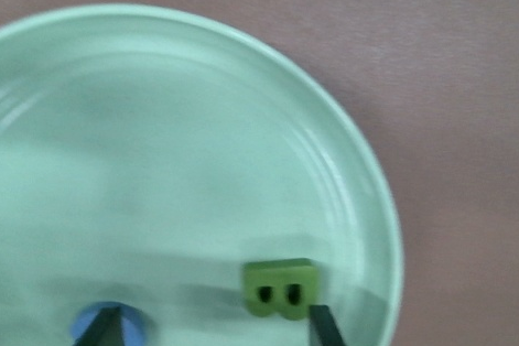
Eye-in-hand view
From the current fingertip position, the mint green plate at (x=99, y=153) is reached by moving 4.5 cm left, 6.4 cm up and 1.1 cm forward.
